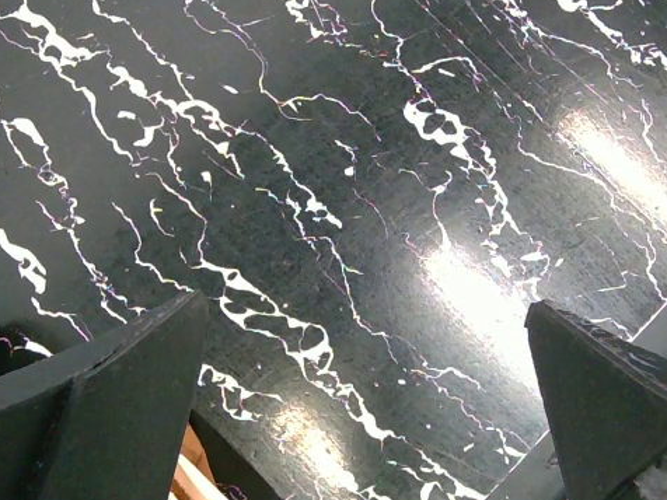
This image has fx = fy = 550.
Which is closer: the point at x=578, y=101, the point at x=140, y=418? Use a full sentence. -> In the comparison between the point at x=578, y=101 and the point at x=140, y=418, the closer to the camera is the point at x=140, y=418.
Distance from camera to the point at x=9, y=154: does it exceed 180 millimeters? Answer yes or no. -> yes
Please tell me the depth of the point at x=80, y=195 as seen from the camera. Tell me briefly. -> The point at x=80, y=195 is at a depth of 357 millimeters.
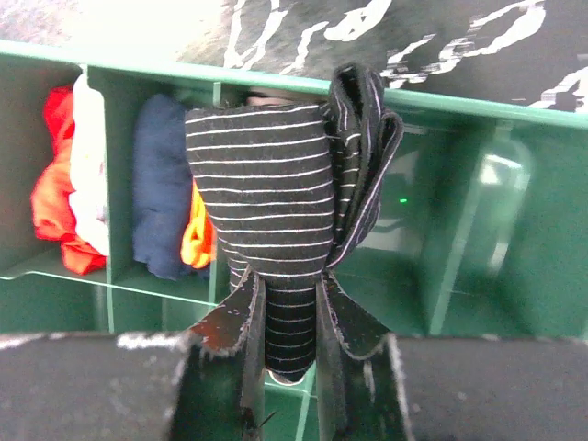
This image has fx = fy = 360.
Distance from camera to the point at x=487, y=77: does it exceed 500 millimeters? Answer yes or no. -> no
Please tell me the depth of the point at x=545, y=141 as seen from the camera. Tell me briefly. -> The point at x=545, y=141 is at a depth of 199 millimeters.
